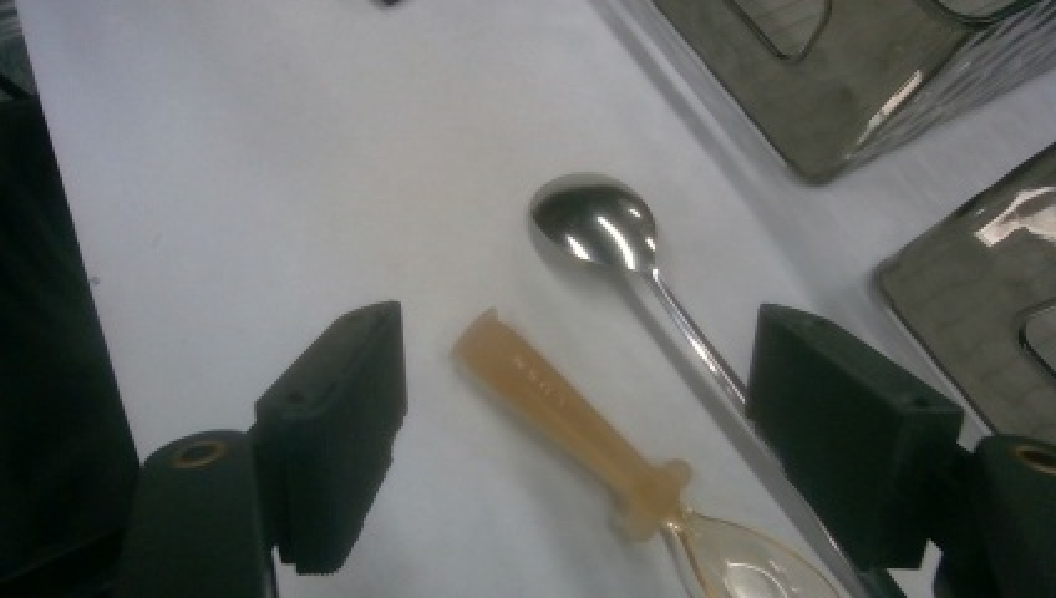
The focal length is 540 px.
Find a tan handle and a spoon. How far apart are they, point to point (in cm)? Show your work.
Tan handle: at (496, 355), depth ≈ 16.2 cm
Spoon: at (738, 564), depth ≈ 15.8 cm
Offset across the image ≈ 9.4 cm
Depth offset = 16.2 − 15.8 = 0.4 cm
Distance = √(offset across the image² + depth offset²) = √(9.4² + 0.4²) = 9.4 cm
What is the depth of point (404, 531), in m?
0.157
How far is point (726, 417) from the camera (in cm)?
17.4
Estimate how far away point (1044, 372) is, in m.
0.151
